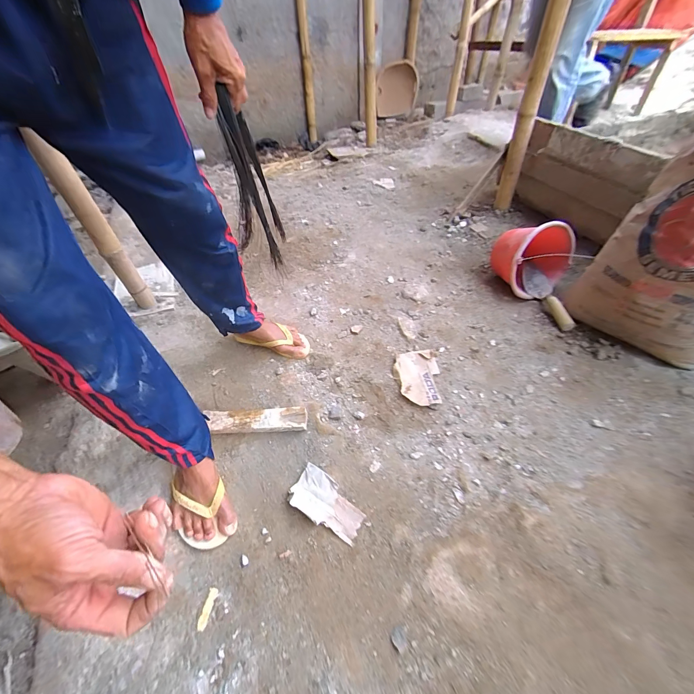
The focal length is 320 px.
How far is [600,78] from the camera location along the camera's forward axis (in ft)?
6.125

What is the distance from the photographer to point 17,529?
0.213 meters

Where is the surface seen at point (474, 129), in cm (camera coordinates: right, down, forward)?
(85.4, -145.8, 217.6)

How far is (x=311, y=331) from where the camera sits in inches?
41.54

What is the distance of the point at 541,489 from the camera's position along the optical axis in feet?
2.211

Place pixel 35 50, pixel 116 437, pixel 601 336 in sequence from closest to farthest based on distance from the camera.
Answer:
1. pixel 35 50
2. pixel 116 437
3. pixel 601 336

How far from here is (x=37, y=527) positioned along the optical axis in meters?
0.216

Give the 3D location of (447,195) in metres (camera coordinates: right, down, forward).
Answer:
(0.521, -0.786, 1.684)

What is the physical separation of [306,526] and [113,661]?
35.6 cm

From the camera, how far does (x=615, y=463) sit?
69.1 centimetres

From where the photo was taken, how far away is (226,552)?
24.88 inches

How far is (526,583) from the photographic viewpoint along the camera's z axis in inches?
22.46

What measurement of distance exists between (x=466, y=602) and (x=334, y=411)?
45.8cm

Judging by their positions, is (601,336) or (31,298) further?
(601,336)

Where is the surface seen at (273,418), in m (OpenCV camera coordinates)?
(-0.178, 0.174, 0.787)

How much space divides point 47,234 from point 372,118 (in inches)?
99.33

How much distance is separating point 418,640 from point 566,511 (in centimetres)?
36.7

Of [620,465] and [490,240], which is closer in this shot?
[620,465]

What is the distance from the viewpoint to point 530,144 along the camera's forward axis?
55.56 inches

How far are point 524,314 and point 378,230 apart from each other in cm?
72.2

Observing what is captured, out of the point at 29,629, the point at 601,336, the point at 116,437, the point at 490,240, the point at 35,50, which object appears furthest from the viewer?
the point at 490,240

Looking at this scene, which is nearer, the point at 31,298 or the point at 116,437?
the point at 31,298

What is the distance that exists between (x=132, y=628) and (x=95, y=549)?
0.070 m
